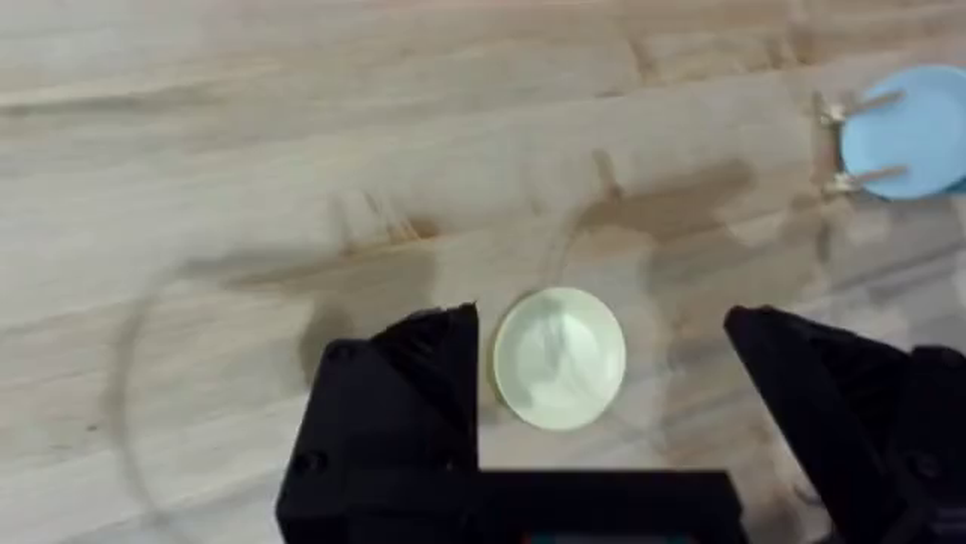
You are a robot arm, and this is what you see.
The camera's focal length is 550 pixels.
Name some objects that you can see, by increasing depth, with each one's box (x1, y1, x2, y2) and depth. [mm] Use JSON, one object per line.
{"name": "white bowl", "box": [494, 287, 626, 431], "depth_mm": 445}
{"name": "blue plate", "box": [841, 65, 966, 199], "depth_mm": 523}

